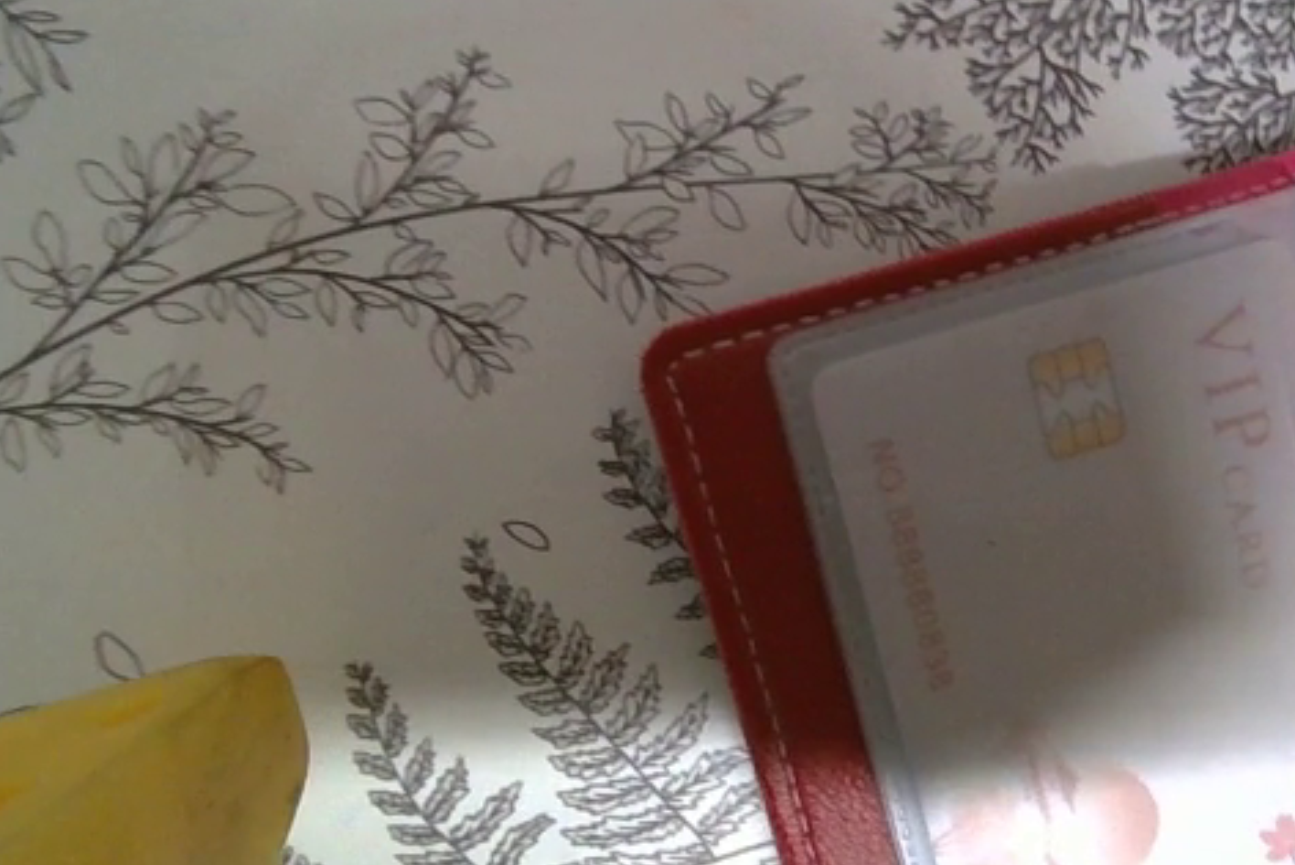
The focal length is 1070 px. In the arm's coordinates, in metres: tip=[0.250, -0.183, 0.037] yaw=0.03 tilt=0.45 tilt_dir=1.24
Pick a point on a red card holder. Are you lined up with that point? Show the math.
Red card holder: at (709, 385)
Spot straight below the gripper: (797, 629)
Error right in the picture: about -0.008 m
Error up in the picture: about 0.026 m
Picture right, in the arm's axes = (cos(yaw), sin(yaw)) = (cos(0.03), sin(0.03)) = (1.000, 0.030)
Picture up, in the arm's axes = (-sin(yaw), cos(yaw)) = (-0.030, 1.000)
Move = error right * picture right + error up * picture up = -0.008 * (1.000, 0.030) + 0.026 * (-0.030, 1.000) = (-0.009, 0.026) m
New position = tip + move = (0.250, -0.183) + (-0.009, 0.026) = (0.241, -0.157) m
Distance to move = sqrt((-0.009)^2 + 0.026^2) = 0.028 m
Lined up (within 0.02 m)? 0.028 >= 0.02, so no
